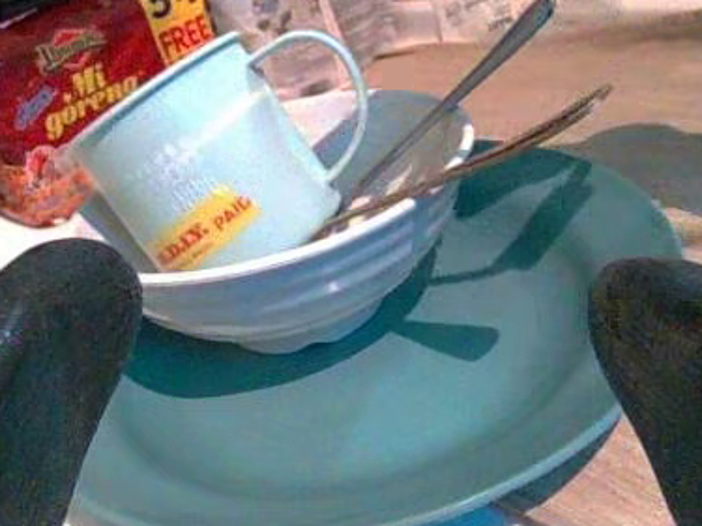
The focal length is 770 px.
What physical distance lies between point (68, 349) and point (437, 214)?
0.587 ft

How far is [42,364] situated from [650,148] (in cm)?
35.1

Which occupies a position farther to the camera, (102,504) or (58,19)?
(58,19)

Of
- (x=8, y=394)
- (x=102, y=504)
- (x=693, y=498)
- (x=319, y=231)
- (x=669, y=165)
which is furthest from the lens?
(x=669, y=165)

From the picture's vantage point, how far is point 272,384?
27.8cm

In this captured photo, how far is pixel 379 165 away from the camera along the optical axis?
1.041 ft

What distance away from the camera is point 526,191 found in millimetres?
321

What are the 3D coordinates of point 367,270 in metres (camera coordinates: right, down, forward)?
(0.005, 0.002, 0.242)

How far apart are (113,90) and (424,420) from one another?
33.3 centimetres

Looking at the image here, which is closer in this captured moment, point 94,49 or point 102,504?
point 102,504

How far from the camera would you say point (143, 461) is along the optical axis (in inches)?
9.46

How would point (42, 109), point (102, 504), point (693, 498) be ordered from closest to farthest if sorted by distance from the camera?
point (693, 498), point (102, 504), point (42, 109)

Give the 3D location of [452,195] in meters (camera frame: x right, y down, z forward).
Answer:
(0.033, -0.022, 0.248)

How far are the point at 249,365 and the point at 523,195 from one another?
0.133 metres

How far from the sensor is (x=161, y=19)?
493 millimetres

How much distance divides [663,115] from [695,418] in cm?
35.2

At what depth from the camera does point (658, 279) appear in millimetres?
92

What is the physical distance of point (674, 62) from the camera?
18.07 inches

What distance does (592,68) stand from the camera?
1.577ft

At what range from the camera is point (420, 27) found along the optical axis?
60.3 cm

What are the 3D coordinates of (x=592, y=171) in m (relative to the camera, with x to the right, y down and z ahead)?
(0.096, -0.037, 0.307)

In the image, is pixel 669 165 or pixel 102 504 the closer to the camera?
pixel 102 504

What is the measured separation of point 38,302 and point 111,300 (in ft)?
0.056
